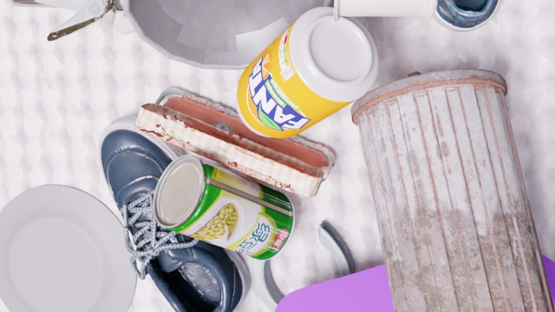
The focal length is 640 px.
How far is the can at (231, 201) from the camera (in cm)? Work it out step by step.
Edge pixels: (157, 182), (290, 235)
Physical span: about 13.0 cm
Span in pixels = sqrt((290 - 157)^2 + (235 - 182)^2) = 143 px
Distance = focal length * physical span / span in pixels = 640 * 13.0 / 143 = 58.2 cm
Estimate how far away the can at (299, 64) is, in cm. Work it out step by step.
Edge pixels: (242, 121), (365, 29)
Physical span: about 13.2 cm
Span in pixels = sqrt((365 - 242)^2 + (121 - 29)^2) = 154 px
Distance = focal length * physical span / span in pixels = 640 * 13.2 / 154 = 54.9 cm
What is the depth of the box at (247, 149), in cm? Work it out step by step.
Edge pixels: (142, 105), (326, 178)
Physical span: about 18.6 cm
Span in pixels = sqrt((326 - 142)^2 + (178 - 105)^2) = 198 px
Distance = focal length * physical span / span in pixels = 640 * 18.6 / 198 = 60.1 cm
